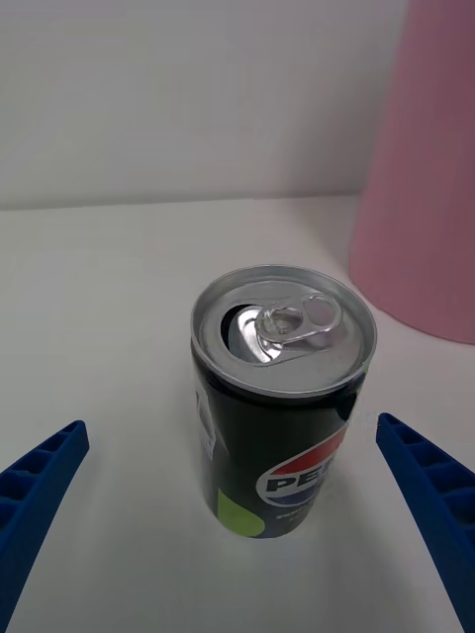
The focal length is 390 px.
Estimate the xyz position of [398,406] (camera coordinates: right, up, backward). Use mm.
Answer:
(90, -49, -215)

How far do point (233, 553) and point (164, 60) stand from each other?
349mm

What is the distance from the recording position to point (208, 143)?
362mm

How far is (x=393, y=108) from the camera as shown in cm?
21.7

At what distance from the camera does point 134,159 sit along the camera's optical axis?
363mm

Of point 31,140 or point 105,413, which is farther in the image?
point 31,140

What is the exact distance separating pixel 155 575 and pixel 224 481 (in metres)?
0.053

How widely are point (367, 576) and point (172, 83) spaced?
362mm

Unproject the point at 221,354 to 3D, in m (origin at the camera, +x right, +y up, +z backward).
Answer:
(-0.004, -0.010, -0.103)

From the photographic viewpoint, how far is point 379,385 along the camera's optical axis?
0.741 feet

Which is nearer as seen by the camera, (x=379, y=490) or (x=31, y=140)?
(x=379, y=490)

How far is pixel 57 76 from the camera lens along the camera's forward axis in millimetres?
314

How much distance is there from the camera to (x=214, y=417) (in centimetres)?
11.4

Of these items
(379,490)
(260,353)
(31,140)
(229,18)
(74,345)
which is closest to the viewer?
(260,353)

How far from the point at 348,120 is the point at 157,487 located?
35.0 centimetres

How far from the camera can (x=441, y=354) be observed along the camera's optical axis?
0.245 metres

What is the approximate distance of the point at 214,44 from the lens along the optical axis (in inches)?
12.22

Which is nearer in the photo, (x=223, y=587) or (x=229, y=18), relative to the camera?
(x=223, y=587)

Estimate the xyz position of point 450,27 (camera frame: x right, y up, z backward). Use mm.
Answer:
(95, 129, -170)

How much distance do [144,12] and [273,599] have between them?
1.243 ft

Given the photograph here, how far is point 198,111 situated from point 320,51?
11.3cm

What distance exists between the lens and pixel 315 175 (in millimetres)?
394

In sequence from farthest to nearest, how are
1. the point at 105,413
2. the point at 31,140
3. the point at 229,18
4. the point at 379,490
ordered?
the point at 31,140
the point at 229,18
the point at 105,413
the point at 379,490
